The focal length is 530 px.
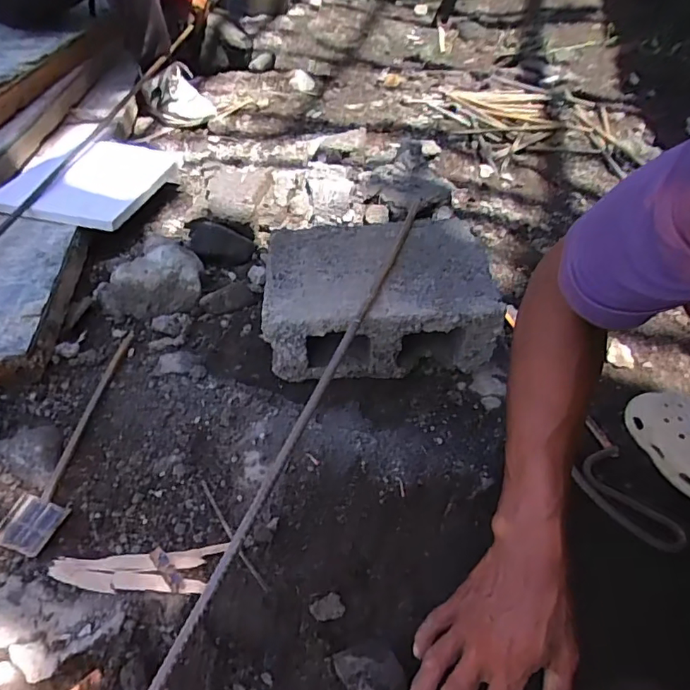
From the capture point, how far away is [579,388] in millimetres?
438

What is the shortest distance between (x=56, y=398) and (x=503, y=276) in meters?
0.668

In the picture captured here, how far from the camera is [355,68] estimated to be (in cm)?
157.6

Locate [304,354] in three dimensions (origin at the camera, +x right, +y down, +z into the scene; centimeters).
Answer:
(-5.0, 1.2, 64.5)

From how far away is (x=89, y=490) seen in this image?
60.2cm

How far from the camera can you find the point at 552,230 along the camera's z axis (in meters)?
0.888

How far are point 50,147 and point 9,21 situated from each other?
0.558 m

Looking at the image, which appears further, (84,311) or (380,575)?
(84,311)

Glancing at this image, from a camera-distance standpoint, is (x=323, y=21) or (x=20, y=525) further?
(x=323, y=21)

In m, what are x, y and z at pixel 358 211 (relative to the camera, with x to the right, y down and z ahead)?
(0.022, -0.230, 0.908)

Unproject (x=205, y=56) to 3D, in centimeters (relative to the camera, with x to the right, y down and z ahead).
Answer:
(-39.0, -80.6, 147.4)

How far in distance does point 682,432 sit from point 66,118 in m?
1.300

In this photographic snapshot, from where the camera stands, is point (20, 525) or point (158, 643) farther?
point (20, 525)

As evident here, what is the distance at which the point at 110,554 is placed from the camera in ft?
1.799

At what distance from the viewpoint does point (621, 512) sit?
23.37 inches

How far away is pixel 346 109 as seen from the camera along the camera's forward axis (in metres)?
1.289

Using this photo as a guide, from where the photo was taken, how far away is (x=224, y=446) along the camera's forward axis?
62.4cm

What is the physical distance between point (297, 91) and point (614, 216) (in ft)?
4.117

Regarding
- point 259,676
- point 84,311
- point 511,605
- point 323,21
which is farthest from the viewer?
point 323,21

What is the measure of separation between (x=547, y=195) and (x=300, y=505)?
28.81 inches

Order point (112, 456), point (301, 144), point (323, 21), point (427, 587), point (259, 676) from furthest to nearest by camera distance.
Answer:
point (323, 21) → point (301, 144) → point (112, 456) → point (427, 587) → point (259, 676)

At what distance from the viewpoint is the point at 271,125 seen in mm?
1272

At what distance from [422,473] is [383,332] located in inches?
6.58
